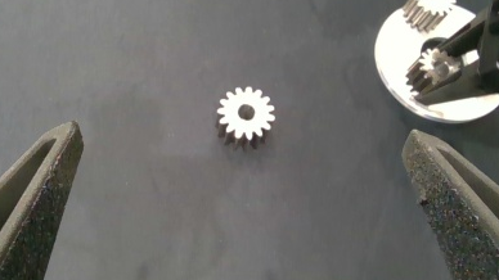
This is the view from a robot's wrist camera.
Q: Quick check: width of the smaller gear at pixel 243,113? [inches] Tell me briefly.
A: It measures about 2.0 inches.
